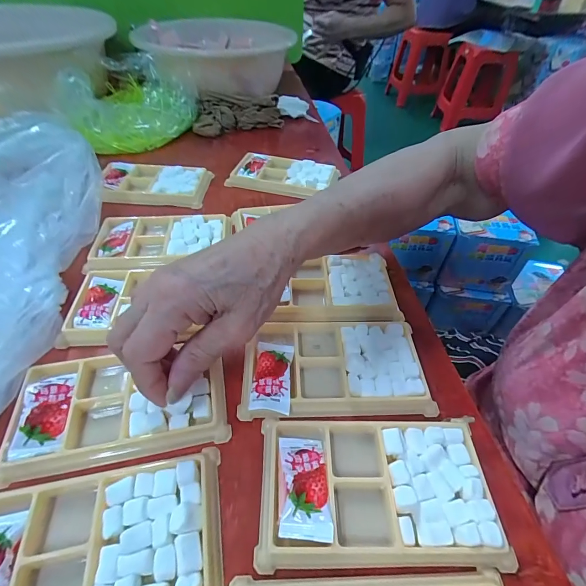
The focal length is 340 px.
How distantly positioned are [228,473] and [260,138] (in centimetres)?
49.6

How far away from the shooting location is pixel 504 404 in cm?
28.0

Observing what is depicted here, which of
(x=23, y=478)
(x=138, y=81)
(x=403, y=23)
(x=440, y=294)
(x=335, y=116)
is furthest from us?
(x=403, y=23)

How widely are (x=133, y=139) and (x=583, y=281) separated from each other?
1.781ft

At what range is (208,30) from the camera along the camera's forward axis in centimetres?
67.6

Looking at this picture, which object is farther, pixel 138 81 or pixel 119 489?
pixel 138 81

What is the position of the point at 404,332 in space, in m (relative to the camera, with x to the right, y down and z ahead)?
(0.090, 0.032, 0.273)

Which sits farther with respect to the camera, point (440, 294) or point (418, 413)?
point (440, 294)

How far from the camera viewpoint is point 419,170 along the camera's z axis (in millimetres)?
273

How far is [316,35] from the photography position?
1.073 meters

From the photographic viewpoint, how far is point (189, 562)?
17.1 cm

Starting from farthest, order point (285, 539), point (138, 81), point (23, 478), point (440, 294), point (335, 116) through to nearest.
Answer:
point (335, 116)
point (440, 294)
point (138, 81)
point (23, 478)
point (285, 539)

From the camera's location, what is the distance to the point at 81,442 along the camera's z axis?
21.8 centimetres

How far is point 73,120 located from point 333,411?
51.0 centimetres

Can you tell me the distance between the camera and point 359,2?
103.2 centimetres

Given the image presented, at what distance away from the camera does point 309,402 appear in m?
0.231

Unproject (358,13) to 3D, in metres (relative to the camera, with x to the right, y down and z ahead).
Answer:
(0.200, -0.858, 1.041)

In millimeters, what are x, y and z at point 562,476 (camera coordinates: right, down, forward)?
(191, 130, 241)

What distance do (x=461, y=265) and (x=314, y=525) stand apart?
635mm

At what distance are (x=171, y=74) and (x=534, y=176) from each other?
1.661 ft

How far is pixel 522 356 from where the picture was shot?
10.67 inches

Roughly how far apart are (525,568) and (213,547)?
0.550 ft

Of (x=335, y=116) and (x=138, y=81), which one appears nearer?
(x=138, y=81)
